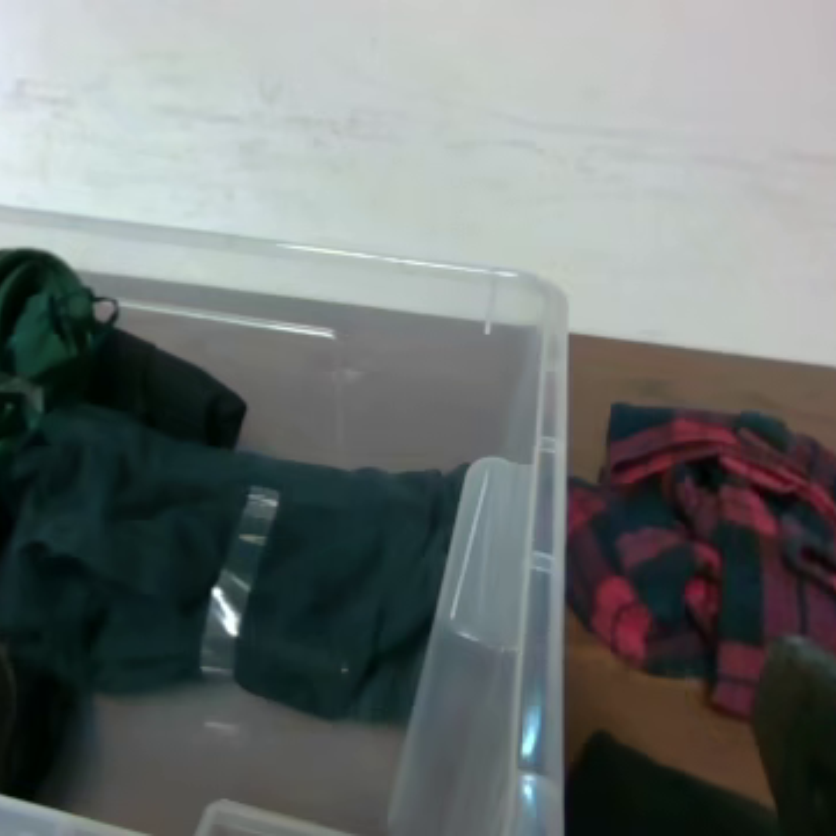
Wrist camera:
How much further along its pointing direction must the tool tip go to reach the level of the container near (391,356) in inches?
about 10.1 in
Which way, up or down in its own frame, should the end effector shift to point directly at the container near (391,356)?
down
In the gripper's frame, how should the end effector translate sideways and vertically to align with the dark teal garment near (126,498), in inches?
3.8 in left, then 2.9 in down
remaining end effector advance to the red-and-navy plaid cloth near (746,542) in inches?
about 7.2 in
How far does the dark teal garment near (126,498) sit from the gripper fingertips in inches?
about 8.2 in
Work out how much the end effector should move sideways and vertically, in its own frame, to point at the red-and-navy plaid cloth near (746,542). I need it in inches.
5.7 in right, then 4.0 in down
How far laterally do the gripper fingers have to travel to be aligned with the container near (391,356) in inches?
0.1 in right
